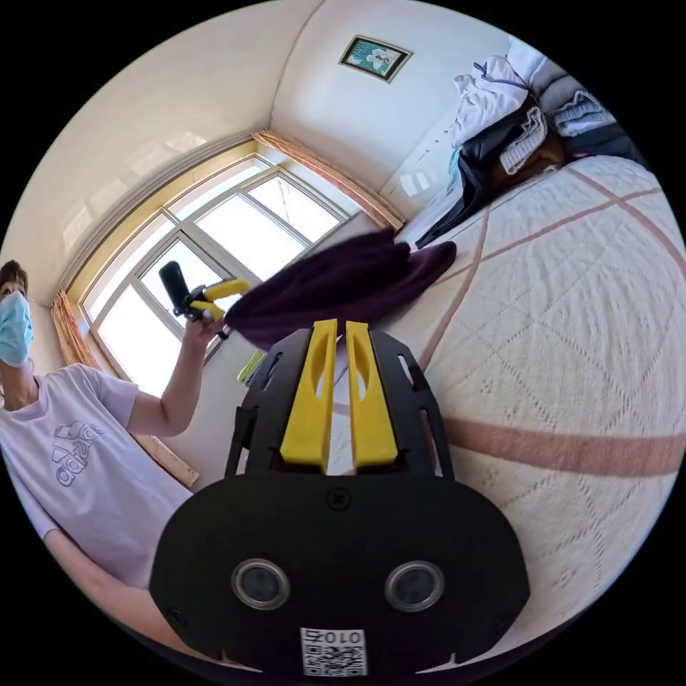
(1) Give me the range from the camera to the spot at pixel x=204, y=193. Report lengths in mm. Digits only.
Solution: 1271
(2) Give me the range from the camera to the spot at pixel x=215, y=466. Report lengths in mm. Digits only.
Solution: 1052
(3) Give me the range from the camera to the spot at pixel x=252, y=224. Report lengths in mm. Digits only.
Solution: 1506
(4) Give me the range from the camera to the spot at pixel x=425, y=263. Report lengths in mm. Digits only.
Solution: 242
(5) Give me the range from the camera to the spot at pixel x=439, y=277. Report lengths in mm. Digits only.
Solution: 225
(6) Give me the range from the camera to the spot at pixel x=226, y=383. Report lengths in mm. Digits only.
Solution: 1162
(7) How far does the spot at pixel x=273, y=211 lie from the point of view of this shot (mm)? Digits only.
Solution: 1604
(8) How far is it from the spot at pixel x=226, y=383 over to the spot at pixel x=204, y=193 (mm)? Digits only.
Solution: 1820
